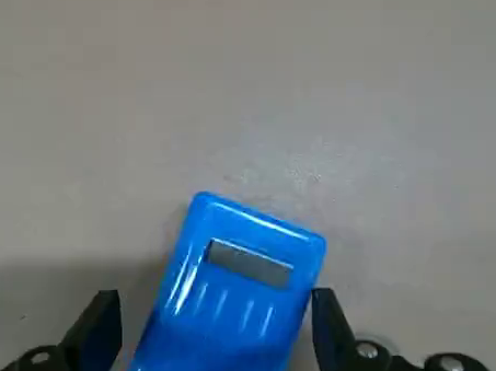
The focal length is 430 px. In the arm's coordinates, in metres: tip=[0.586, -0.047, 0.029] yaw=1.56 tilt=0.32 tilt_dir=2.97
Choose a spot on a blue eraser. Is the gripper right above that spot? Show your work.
Blue eraser: pixel (225, 309)
Spot straight below the gripper: (219, 300)
Offset right in the picture ≈ 0.002 m
Offset up in the picture ≈ -0.001 m
Picture right, in the arm's axes = (cos(yaw), sin(yaw)) = (cos(1.56), sin(1.56)) = (0.011, 1.000)
Picture up, in the arm's axes = (-sin(yaw), cos(yaw)) = (-1.000, 0.011)
Move = offset right × picture right + offset up × picture up = 0.002 × (0.011, 1.000) + (-0.001) × (-1.000, 0.011) = (0.001, 0.002) m
Goal = tip + move = (0.586, -0.047) + (0.001, 0.002) = (0.587, -0.045) m
Distance to move = √(0.001² + 0.002²) = 0.002 m
Lined up (within 0.02 m)? 0.002 < 0.02, so yes
